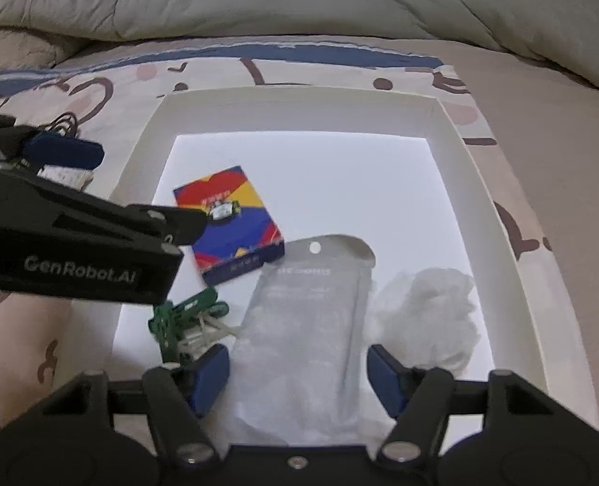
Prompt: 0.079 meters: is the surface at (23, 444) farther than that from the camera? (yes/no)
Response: no

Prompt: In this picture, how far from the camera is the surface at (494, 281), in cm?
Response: The camera is 21.8 centimeters from the surface at (494, 281).

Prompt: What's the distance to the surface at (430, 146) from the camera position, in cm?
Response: The surface at (430, 146) sits about 32.9 centimeters away.

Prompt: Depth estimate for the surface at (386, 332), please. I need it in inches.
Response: It's roughly 7.9 inches from the lens.

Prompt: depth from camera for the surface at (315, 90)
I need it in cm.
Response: About 31.3 centimeters from the camera.

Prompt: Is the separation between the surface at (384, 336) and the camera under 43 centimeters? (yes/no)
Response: yes

